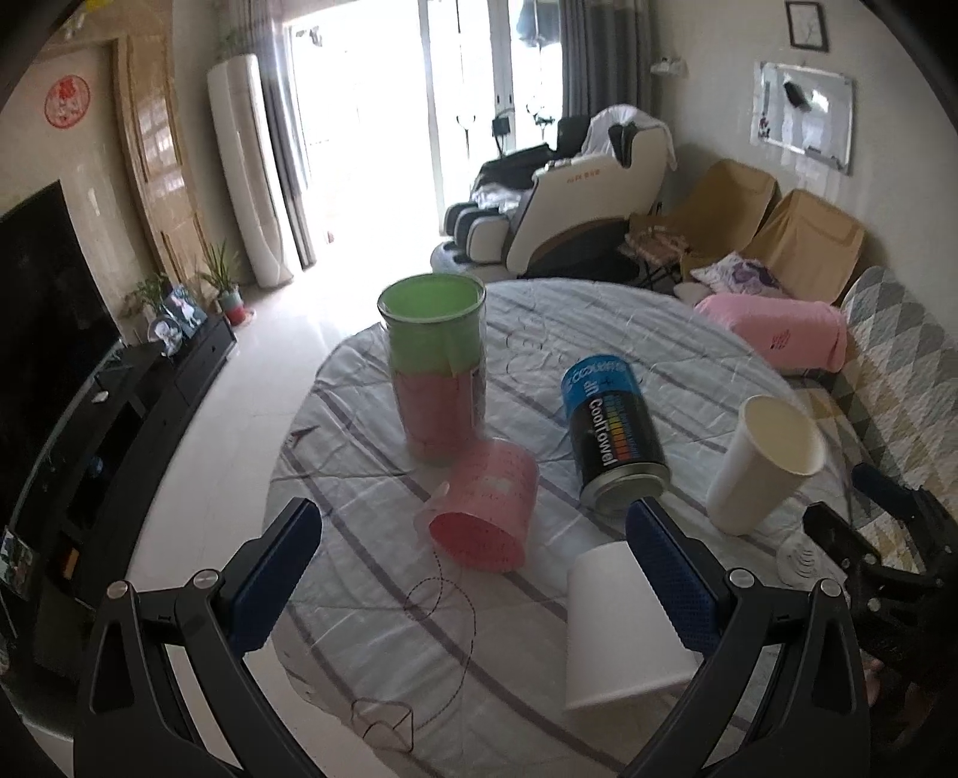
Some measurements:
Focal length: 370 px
The move from the striped cloth at <440, 663> to the blue-and-black towel can at <617, 447> in camera left/right, up/down and forward/back is 10.8 centimeters right, 12.3 centimeters up and 4.3 centimeters forward.
the on-screen vertical direction for getting the striped cloth at <440, 663> to the white paper cup at <776, 449> is up
Carrying the pink cup at <480, 525> to the white paper cup at <776, 449> means a horizontal move to the right in the frame.
In image terms, the vertical direction the striped cloth at <440, 663> must move to reach the pink cup at <480, 525> is up.
